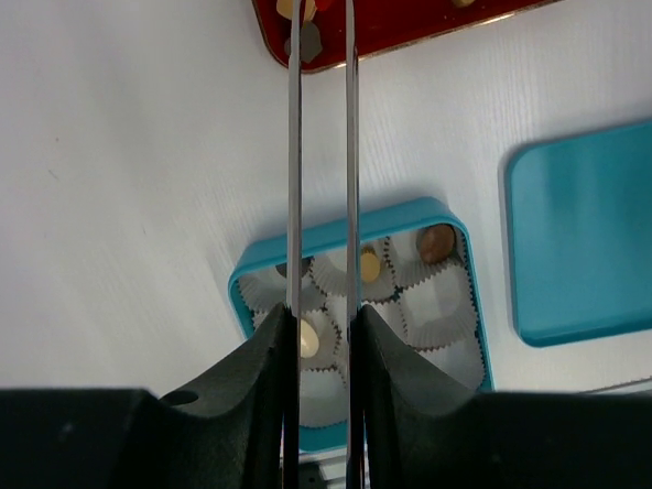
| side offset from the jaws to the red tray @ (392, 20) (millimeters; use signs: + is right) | 47 |
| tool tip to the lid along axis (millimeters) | 181 |
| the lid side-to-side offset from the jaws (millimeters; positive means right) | 222 |
